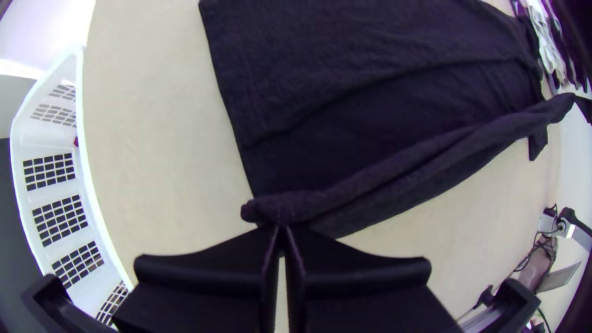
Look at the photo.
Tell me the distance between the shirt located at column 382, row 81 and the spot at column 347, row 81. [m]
0.036 meters.
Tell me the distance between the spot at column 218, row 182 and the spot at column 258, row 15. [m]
0.163 meters.
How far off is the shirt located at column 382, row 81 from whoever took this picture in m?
0.170 meters.
